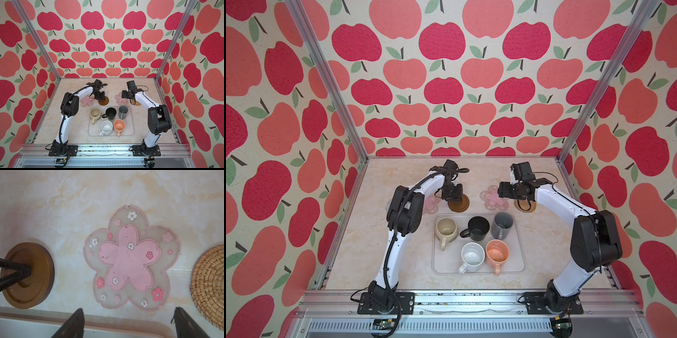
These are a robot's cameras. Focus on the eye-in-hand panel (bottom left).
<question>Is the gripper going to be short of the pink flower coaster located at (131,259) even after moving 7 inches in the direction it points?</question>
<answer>No</answer>
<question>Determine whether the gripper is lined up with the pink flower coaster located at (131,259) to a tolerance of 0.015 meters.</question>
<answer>No</answer>
